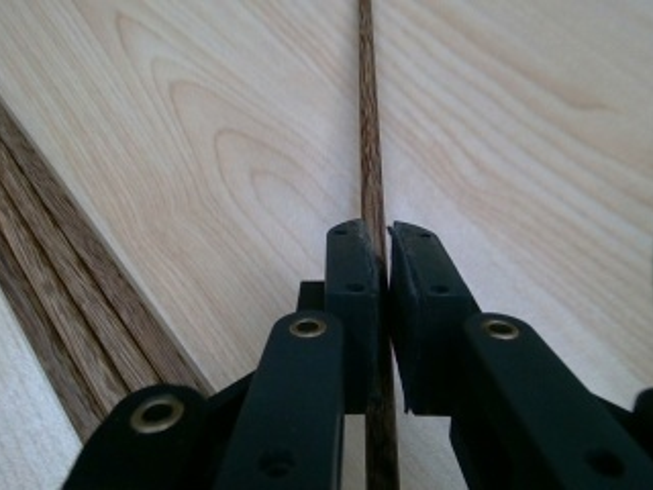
Q1. How far off is the surface at 60,456 from whoever took this picture?
A1. 0.105 m

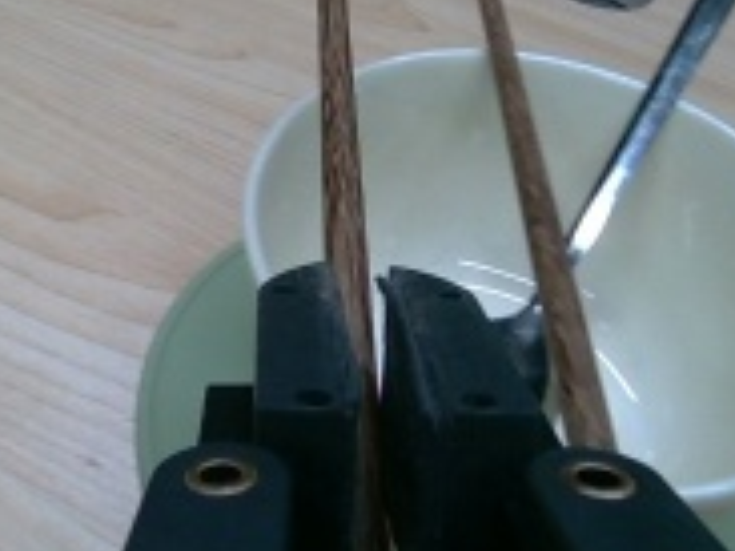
Q2. How far off is the surface at 186,319 from whoever took this picture?
A2. 0.229 m

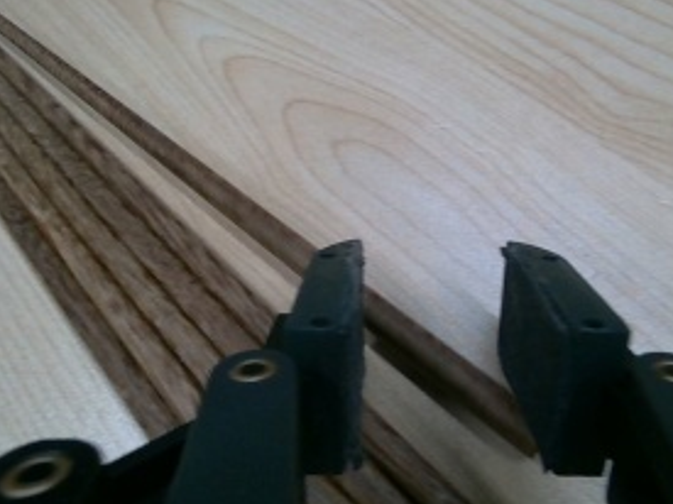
Q3. How far off is the surface at 167,307 from whoever took this picture?
A3. 0.124 m

